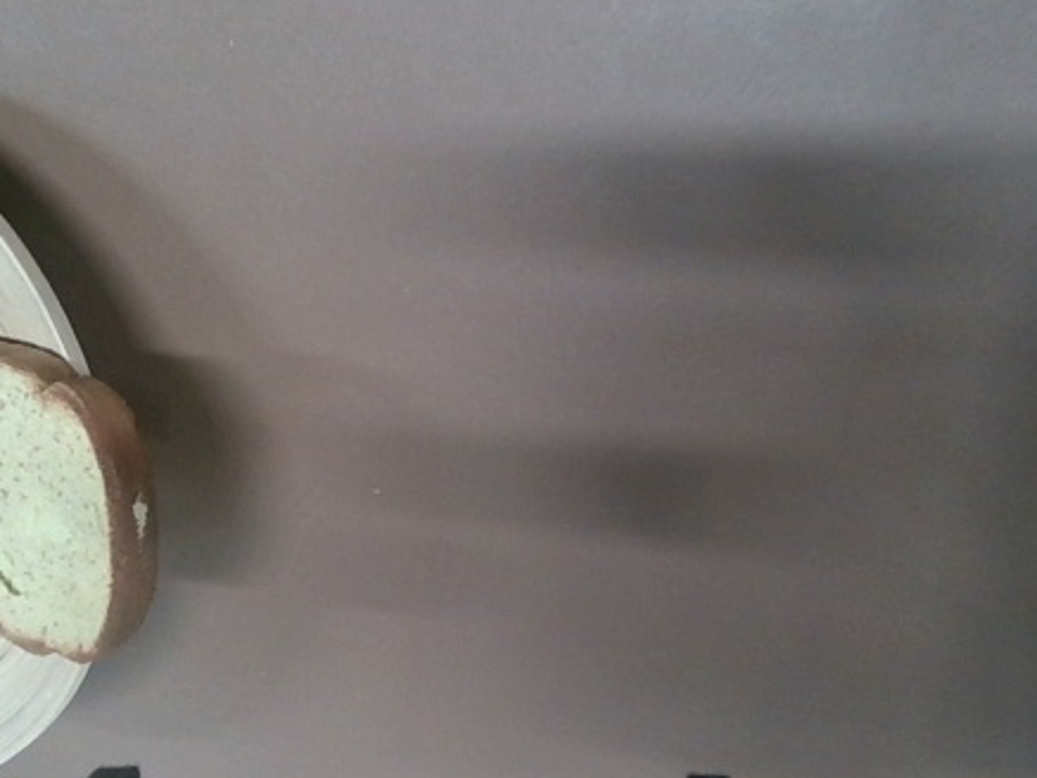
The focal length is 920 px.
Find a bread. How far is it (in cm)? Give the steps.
Position in the image: (27, 499)
Edge pixels: (2, 341), (47, 650)
Span in pixels = √((47 − 2)² + (650 − 341)²) = 312 px
True span ≈ 12.5 cm
Distance from the camera = focal length × true span / span in pixels = 920 × 12.5 / 312 = 36.9 cm
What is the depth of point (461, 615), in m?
0.371
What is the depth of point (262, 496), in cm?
37.6
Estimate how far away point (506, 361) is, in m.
0.325
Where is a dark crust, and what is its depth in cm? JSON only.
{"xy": [79, 392], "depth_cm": 32.2}
